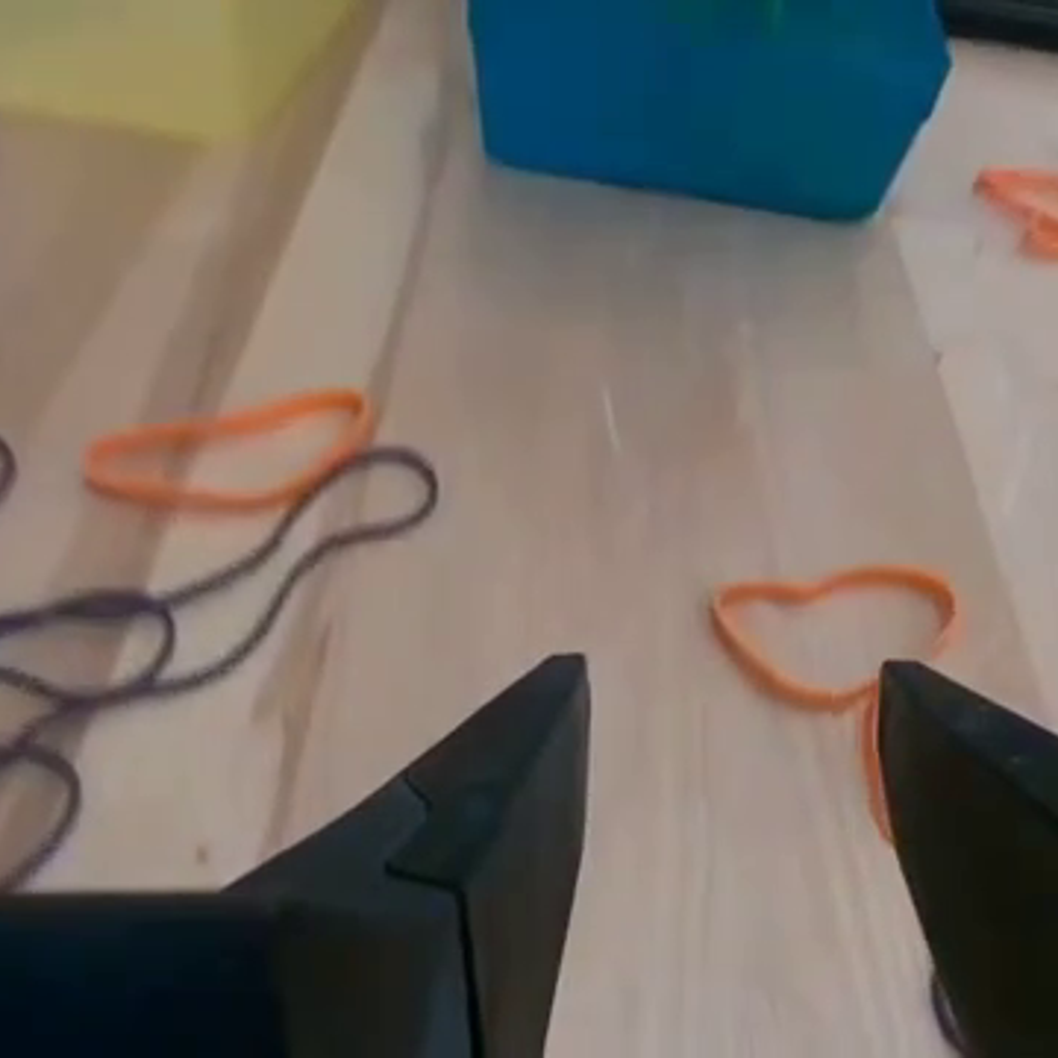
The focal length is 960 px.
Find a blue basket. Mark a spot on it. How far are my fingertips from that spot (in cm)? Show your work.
Where the fingertips would meet: pixel (739, 695), depth ≈ 10.9 cm
Blue basket: pixel (733, 101), depth ≈ 35.7 cm
Ahead = object depth - fingertip depth = 35.7 - 10.9 = 24.8 cm
Right of the fingertips ≈ 2.2 cm
Down from the fingertips ≈ -18.1 cm
Straight-line distance = √(ahead² + right² + down²) = √(24.8² + 2.2² + (-18.1)²) = 30.8 cm
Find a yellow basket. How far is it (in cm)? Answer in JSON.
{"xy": [177, 69], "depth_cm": 34.5}
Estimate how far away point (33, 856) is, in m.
0.190
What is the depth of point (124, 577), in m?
0.235
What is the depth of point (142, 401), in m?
0.275
